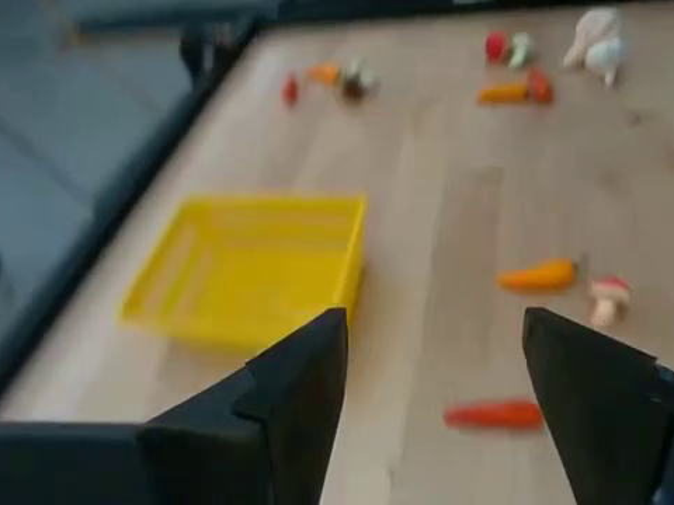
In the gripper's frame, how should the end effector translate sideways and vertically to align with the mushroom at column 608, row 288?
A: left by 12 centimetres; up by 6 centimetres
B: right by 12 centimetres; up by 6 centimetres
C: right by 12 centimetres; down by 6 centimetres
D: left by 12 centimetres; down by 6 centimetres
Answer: C
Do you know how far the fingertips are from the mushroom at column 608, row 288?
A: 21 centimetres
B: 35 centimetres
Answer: A
